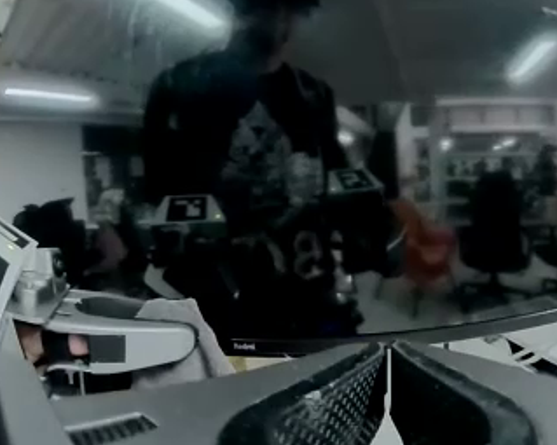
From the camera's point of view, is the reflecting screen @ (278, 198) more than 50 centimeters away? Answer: no
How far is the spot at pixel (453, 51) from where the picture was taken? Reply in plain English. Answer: I'd say 16.9 centimeters.
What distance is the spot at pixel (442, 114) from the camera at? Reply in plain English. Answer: It's 18.0 centimeters away.
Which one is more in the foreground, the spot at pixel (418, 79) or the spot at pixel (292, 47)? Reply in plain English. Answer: Looks like the spot at pixel (418, 79).
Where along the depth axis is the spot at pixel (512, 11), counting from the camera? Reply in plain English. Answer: I'd say 13.8 centimeters.
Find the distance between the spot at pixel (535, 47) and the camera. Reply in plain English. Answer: Its depth is about 13.6 centimeters.
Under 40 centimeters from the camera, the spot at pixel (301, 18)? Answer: yes
